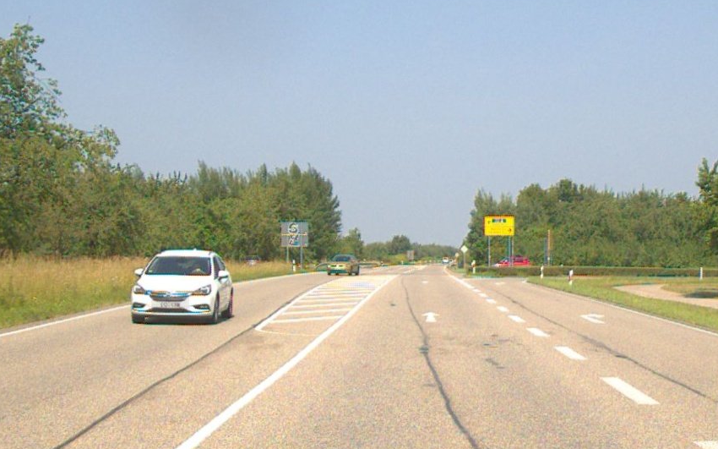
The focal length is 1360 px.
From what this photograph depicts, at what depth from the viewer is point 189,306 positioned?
96.0 ft

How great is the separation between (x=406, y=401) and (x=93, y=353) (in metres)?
7.93

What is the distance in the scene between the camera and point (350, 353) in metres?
21.3

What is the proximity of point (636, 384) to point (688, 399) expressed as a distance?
1.85 meters

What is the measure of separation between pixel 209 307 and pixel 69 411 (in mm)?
16413

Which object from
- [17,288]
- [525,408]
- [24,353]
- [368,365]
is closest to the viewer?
[525,408]

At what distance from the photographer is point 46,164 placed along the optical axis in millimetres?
59137

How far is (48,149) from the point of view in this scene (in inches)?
2245

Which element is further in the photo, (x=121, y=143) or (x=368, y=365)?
(x=121, y=143)

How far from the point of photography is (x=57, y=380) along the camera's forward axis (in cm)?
1641

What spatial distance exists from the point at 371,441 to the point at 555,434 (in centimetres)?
164

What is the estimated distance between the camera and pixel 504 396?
47.9ft

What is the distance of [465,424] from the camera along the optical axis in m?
12.2

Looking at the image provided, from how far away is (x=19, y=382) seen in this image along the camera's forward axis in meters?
16.2

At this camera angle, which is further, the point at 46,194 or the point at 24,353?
the point at 46,194

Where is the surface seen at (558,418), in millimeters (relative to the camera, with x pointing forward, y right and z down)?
(12645, 1870, 1729)

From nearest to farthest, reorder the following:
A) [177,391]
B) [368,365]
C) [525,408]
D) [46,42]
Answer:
[525,408]
[177,391]
[368,365]
[46,42]

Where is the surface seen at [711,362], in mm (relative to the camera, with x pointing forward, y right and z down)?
(19484, 5122, 1901)

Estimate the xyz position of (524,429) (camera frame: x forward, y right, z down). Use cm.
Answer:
(1186, 145, 171)

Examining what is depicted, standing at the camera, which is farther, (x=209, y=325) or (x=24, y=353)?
(x=209, y=325)

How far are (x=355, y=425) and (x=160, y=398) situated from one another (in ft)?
9.93

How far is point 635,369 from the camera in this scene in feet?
59.6

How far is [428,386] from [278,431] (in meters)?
4.49
